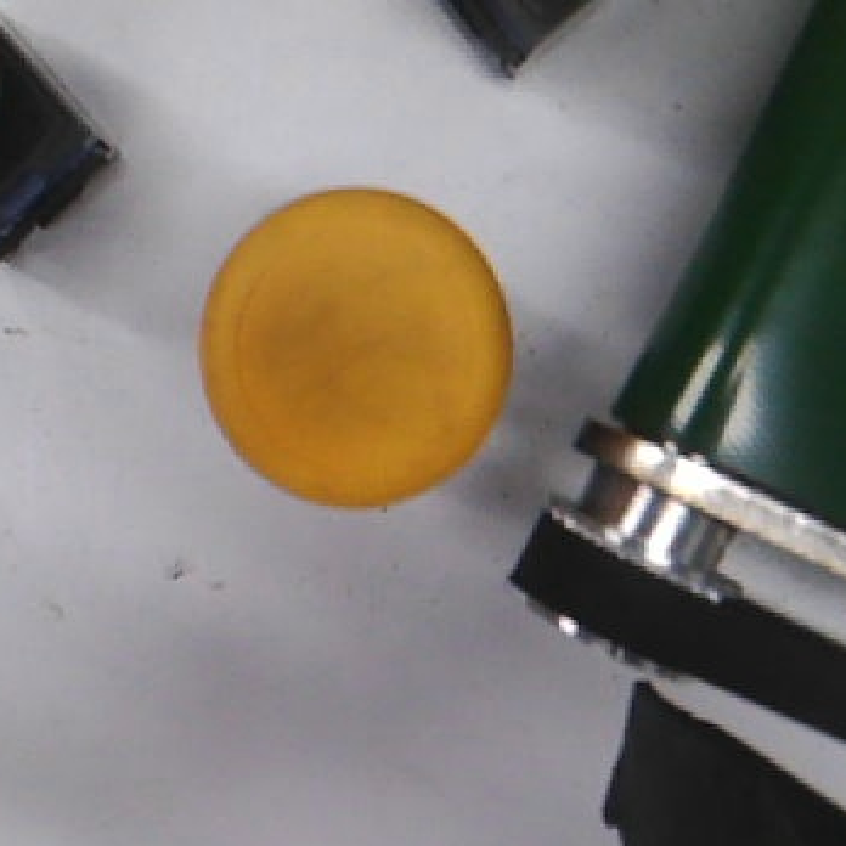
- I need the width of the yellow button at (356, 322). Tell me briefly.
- Just about 38 millimeters.
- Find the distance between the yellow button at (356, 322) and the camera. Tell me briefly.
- Depth: 143 millimeters.
